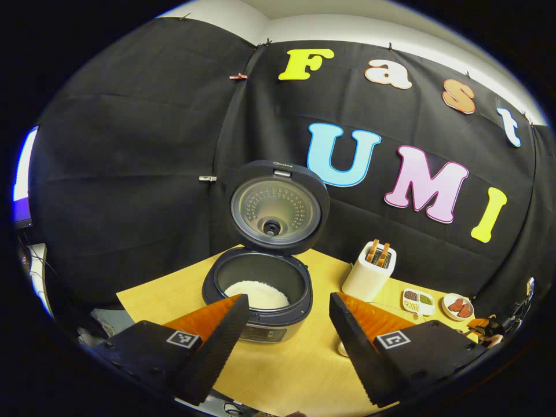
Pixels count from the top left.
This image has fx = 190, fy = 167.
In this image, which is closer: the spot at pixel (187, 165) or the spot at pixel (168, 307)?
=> the spot at pixel (168, 307)
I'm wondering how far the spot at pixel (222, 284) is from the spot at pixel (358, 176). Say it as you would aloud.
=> twenty-seven inches
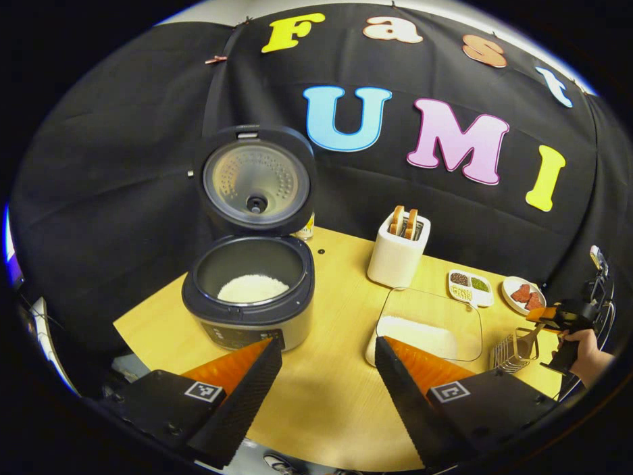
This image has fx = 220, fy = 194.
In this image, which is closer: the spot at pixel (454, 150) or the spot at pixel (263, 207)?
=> the spot at pixel (263, 207)
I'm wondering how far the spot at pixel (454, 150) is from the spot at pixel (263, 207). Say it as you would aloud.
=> twenty-five inches
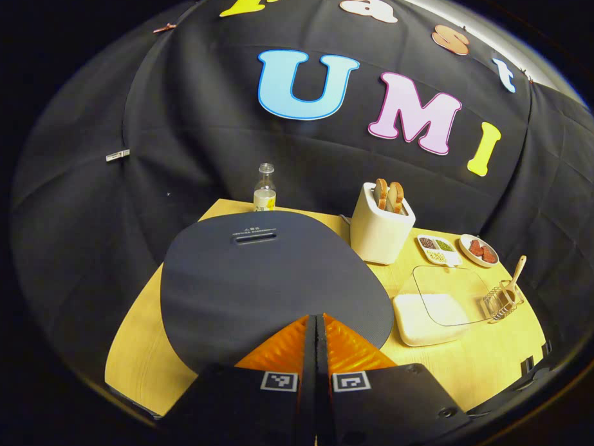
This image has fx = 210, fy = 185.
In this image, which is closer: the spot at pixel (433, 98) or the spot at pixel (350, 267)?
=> the spot at pixel (350, 267)
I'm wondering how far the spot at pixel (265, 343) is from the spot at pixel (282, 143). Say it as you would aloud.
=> twenty-five inches
